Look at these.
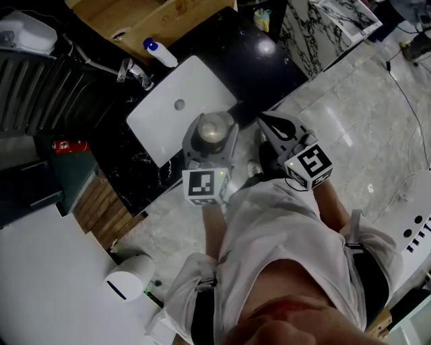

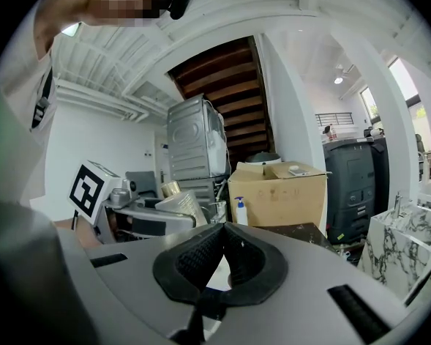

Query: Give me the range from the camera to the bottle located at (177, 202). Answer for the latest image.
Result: 15.2 centimeters
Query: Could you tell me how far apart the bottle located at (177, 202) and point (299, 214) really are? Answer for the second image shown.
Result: 61.3 centimeters
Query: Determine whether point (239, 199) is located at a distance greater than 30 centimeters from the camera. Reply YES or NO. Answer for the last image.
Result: YES
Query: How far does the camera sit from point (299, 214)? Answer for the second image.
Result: 46.9 centimeters
